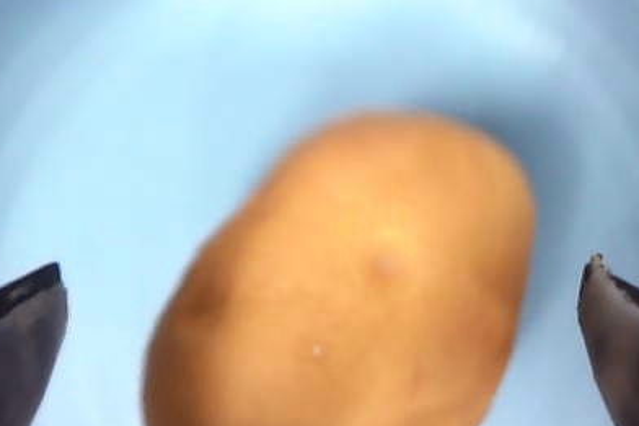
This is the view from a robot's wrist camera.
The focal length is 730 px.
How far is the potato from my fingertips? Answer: 1.8 cm
